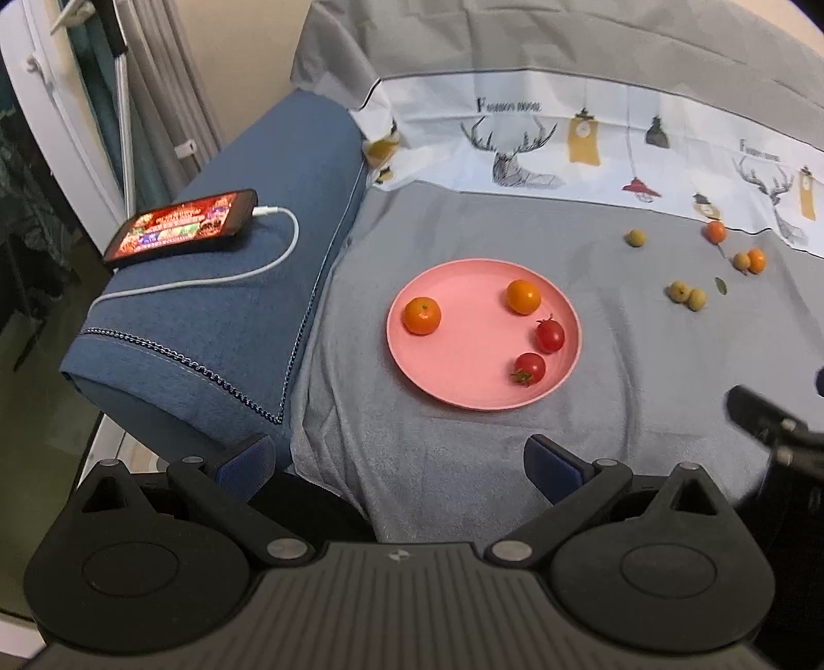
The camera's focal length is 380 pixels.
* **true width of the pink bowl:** 20.1 cm.
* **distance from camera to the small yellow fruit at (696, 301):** 37.9 cm.
